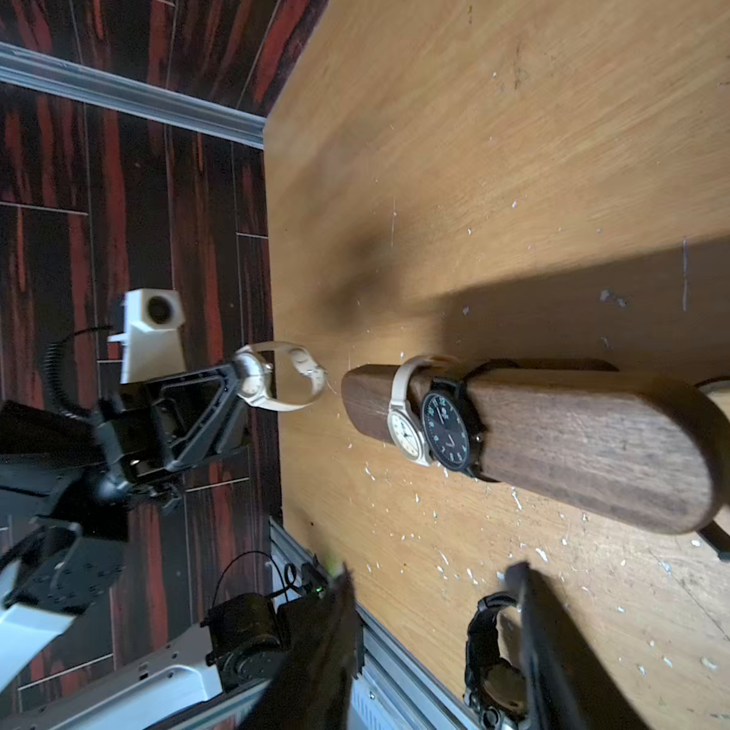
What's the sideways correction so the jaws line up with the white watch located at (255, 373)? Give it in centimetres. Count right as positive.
-12.5

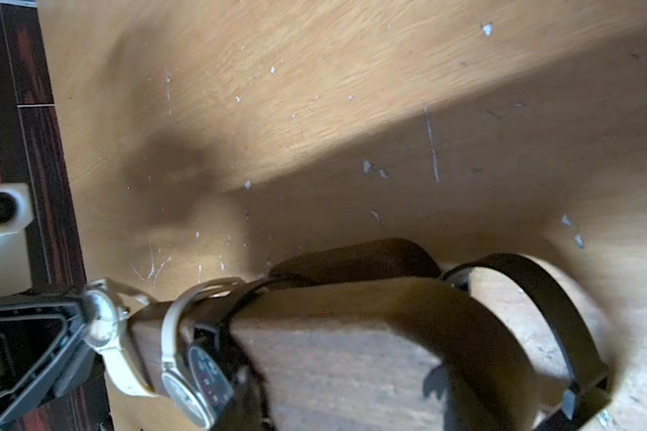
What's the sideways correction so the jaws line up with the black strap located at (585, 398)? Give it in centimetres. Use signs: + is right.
+7.6

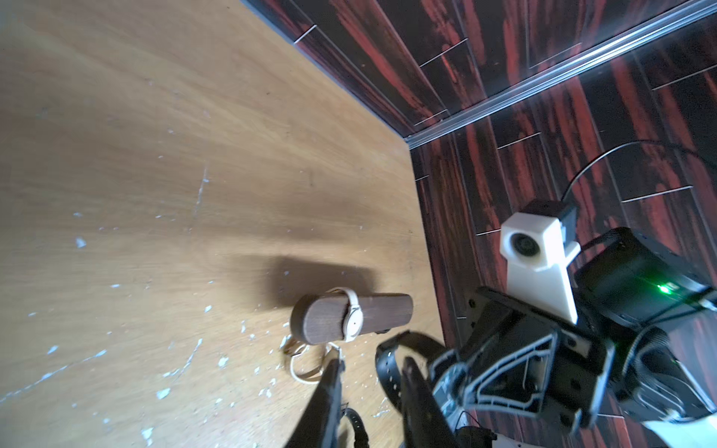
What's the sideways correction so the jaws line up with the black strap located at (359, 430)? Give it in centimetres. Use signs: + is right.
-1.1

